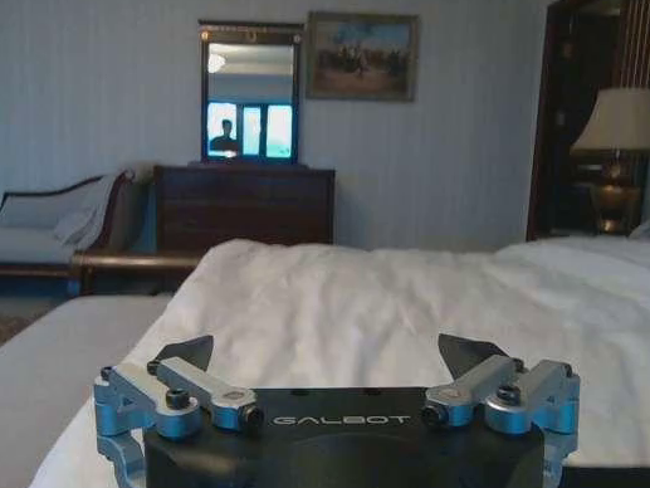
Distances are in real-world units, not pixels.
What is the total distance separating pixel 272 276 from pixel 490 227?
116.72 inches

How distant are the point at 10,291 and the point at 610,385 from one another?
349.3cm

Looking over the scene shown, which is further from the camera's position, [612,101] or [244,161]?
[244,161]

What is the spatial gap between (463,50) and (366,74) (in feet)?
2.444

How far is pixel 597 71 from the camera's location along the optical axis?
3468mm

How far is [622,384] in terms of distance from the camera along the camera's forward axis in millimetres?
751

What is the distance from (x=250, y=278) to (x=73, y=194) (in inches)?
104.77

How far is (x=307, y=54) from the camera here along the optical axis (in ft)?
11.659

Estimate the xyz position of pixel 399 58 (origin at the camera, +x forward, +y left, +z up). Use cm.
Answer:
(362.9, -54.4, 136.5)

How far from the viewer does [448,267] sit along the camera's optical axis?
1467 mm

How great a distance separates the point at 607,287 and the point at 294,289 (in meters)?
0.805

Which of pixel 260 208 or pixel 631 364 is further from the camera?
pixel 260 208

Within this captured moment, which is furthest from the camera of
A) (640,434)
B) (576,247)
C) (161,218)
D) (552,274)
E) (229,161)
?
(229,161)

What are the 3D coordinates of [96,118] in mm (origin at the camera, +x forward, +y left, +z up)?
(3479, 1659, 908)

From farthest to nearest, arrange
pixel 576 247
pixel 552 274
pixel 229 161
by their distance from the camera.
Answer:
pixel 229 161 > pixel 576 247 > pixel 552 274

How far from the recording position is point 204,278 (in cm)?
118.3

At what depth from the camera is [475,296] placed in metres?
1.177

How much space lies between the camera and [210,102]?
3515 mm

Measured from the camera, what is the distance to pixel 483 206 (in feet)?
12.712

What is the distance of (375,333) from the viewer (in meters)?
0.872

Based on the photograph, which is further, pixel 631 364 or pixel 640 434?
pixel 631 364

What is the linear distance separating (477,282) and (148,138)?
9.582ft

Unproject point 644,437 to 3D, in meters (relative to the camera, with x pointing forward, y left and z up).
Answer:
(0.610, -0.379, -0.230)
